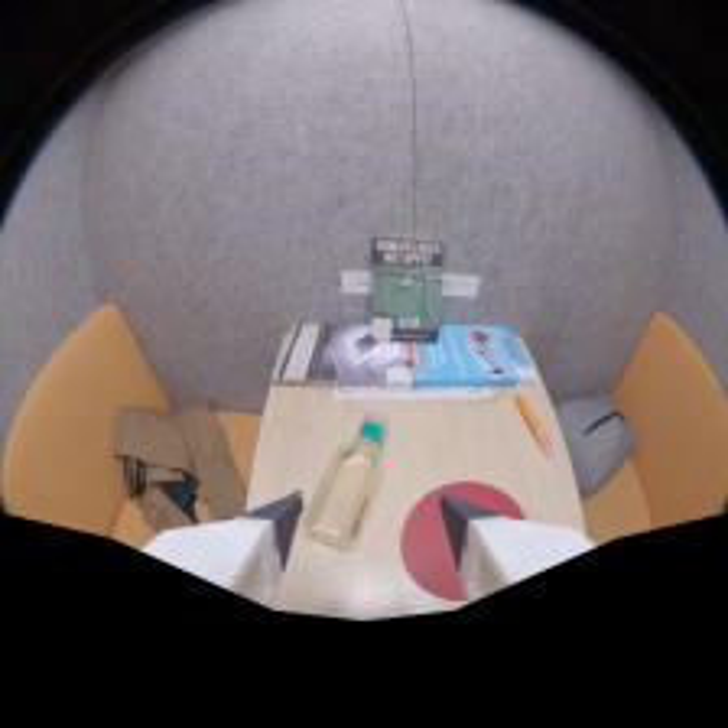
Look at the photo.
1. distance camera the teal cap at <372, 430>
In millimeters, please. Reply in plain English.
The distance between the lens and the teal cap at <372, 430> is 380 mm.
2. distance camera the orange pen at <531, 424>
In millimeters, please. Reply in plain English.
The distance between the lens and the orange pen at <531, 424> is 419 mm.
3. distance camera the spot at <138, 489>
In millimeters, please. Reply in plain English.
The distance between the lens and the spot at <138, 489> is 549 mm.
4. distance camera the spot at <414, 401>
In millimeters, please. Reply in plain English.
The distance between the lens and the spot at <414, 401> is 491 mm.
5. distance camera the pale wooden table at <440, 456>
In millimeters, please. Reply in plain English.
The distance between the lens and the pale wooden table at <440, 456> is 400 mm.
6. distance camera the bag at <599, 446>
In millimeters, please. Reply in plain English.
The distance between the lens and the bag at <599, 446> is 492 mm.
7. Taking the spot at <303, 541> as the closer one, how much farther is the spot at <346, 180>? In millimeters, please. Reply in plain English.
Measured from the camera, the spot at <346, 180> sits behind the spot at <303, 541> by 142 mm.
